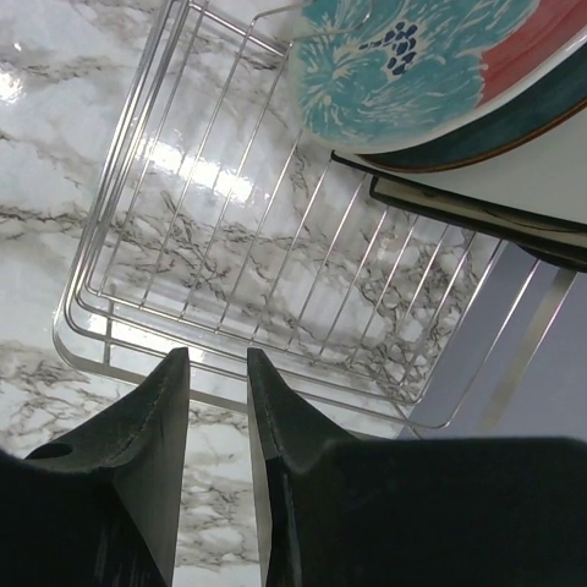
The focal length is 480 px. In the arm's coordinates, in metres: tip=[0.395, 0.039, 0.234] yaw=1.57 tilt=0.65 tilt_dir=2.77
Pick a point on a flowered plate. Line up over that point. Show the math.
Flowered plate: at (427, 66)
Where the gripper would land: (148, 245)
Offset right in the image ≈ 0.128 m
Offset up in the image ≈ 0.104 m
Image right, in the arm's axes = (cos(yaw), sin(yaw)) = (cos(1.57), sin(1.57)) = (0.001, 1.000)
Image up, in the arm's axes = (-sin(yaw), cos(yaw)) = (-1.000, 0.001)
Move = offset right × image right + offset up × image up = 0.128 × (0.001, 1.000) + 0.104 × (-1.000, 0.001) = (-0.104, 0.128) m
Goal = tip + move = (0.395, 0.039) + (-0.104, 0.128) = (0.291, 0.167) m
Length of the move = √((-0.104)² + 0.128²) = 0.165 m
Lined up before moving (within 0.02 m)? 0.165 ≥ 0.02, so no
